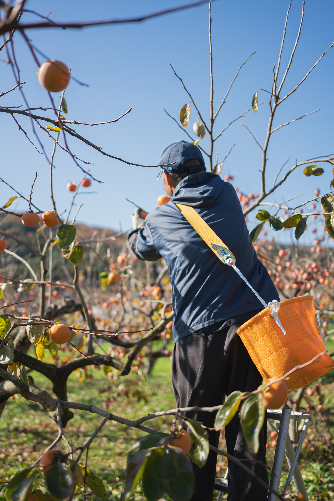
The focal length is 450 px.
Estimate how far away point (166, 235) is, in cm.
204.0
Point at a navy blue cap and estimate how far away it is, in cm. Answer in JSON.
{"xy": [181, 157], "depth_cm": 208.4}
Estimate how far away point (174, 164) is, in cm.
208.6
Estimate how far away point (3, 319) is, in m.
1.814
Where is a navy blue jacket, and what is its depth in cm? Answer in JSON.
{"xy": [199, 262], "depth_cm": 190.8}
